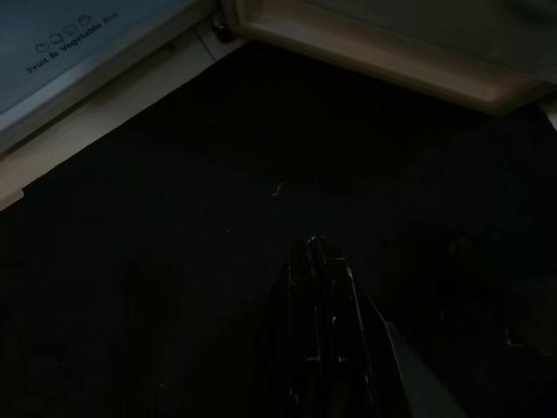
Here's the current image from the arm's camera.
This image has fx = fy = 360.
Prompt: what's the real distance the spot at pixel (238, 43) to the spot at pixel (36, 74)
Response: 0.328 meters

Prompt: i need the depth for the spot at pixel (22, 57)
Response: 0.494 meters

Prompt: What is the depth value of the dark mat at (175, 262)?
Response: 0.622 meters

Prompt: For this image, is the spot at pixel (36, 74) less than 0.8 meters away from the camera? (Y/N)
Response: Y

